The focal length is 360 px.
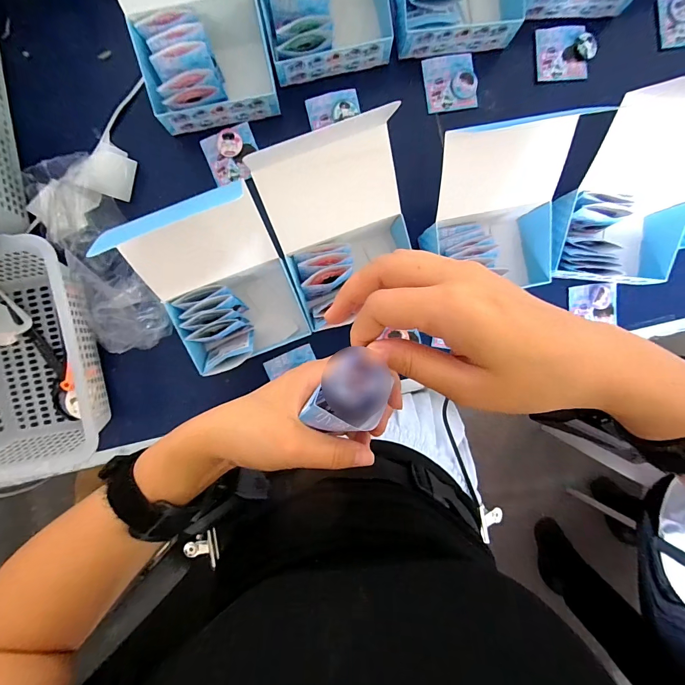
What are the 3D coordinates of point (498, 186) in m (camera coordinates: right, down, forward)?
(0.174, -0.174, 0.396)

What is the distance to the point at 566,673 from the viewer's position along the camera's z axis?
22.4cm

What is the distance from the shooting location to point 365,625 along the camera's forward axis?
0.277 meters

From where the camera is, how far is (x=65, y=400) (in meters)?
0.464

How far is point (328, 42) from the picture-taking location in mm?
431

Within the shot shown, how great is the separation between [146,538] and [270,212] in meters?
0.312

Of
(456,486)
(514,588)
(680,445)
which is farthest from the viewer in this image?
(456,486)

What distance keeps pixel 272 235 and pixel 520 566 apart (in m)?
1.653

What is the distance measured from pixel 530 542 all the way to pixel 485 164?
5.126 ft

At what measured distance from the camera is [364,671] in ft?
0.858

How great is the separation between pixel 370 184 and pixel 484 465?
144.1 centimetres

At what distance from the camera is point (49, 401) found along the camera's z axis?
485 millimetres

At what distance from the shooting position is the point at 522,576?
4.633 ft

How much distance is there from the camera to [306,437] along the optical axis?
0.660 feet

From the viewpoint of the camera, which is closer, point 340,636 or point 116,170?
point 340,636

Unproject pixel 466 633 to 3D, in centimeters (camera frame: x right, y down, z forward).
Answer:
(9.1, 21.4, 26.2)

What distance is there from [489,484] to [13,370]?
1575 mm

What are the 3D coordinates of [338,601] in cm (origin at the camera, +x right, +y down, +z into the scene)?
(-0.3, 20.8, 28.5)

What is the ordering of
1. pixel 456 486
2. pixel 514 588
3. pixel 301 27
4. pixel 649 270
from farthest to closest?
pixel 649 270, pixel 301 27, pixel 456 486, pixel 514 588

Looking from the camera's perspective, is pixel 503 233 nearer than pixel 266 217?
No

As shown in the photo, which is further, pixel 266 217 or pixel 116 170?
pixel 116 170

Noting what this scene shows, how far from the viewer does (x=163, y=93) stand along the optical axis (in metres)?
0.410

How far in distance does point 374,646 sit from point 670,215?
0.598 metres
